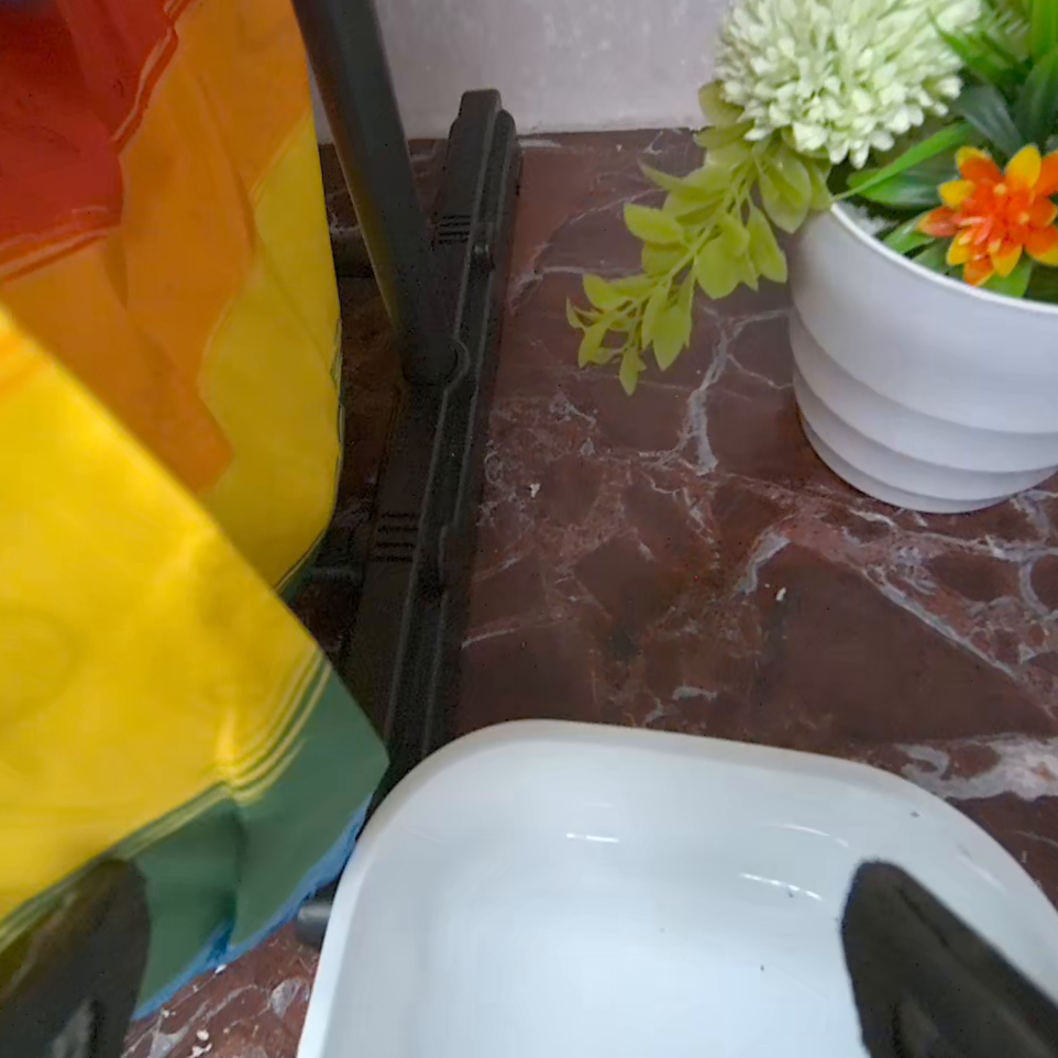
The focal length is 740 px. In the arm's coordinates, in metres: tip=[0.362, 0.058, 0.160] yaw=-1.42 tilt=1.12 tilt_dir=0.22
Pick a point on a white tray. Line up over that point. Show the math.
White tray: at (583, 958)
Where the gripper would land: (570, 991)
Gap right in the image ≈ 0.004 m
Gap up in the image ≈ 0.007 m
Image right, in the arm's axes = (cos(yaw), sin(yaw)) = (cos(-1.42), sin(-1.42)) = (0.150, -0.989)
Image up, in the arm's axes = (-sin(yaw), cos(yaw)) = (0.989, 0.150)
Move = gap right × image right + gap up × image up = 0.004 × (0.150, -0.989) + 0.007 × (0.989, 0.150) = (0.008, -0.003) m
Target = tip + move = (0.362, 0.058) + (0.008, -0.003) = (0.370, 0.055) m
Distance to move = √(0.008² + (-0.003)²) = 0.009 m
Lined up already (within 0.02 m)? 0.009 < 0.02, so yes
